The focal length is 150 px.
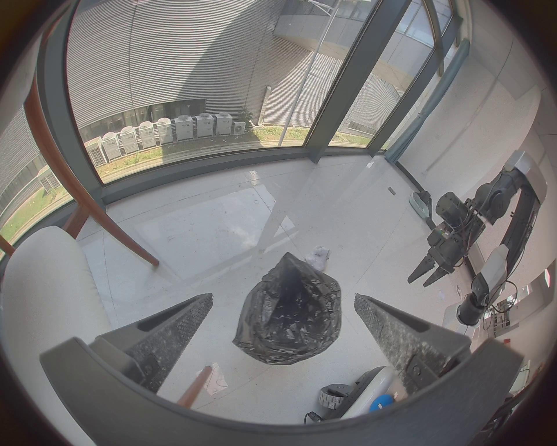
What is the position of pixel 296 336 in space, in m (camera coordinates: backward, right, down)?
(-0.307, 0.042, 0.262)

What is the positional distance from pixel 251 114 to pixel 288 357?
1.033 meters

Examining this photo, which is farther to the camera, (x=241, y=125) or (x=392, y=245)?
(x=392, y=245)

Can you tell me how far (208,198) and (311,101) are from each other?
3.030 ft

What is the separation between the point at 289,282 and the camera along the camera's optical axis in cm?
37.0

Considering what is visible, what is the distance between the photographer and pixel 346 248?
83.1 cm

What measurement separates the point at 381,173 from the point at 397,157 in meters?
1.235

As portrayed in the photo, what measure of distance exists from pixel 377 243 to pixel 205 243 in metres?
1.087

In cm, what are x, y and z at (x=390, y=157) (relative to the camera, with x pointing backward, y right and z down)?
(-251.2, 228.2, -140.3)

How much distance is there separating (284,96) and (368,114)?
4.163 feet

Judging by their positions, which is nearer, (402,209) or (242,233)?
(242,233)

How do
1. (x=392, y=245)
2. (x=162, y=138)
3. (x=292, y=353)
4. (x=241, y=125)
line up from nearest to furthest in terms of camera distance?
1. (x=292, y=353)
2. (x=162, y=138)
3. (x=241, y=125)
4. (x=392, y=245)

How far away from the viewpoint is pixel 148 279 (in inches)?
17.17

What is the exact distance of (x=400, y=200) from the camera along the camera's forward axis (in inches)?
64.80

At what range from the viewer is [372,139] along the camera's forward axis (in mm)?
1870

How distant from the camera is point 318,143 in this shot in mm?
1084

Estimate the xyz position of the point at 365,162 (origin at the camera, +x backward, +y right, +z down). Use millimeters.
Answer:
(-1814, 1187, -861)

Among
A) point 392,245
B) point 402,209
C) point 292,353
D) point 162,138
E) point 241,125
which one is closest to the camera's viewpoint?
point 292,353

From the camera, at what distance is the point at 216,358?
378 mm

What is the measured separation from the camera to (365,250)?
2.886ft

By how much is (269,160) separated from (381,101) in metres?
1.594

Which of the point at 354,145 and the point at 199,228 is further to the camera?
the point at 354,145

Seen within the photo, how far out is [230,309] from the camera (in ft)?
1.583
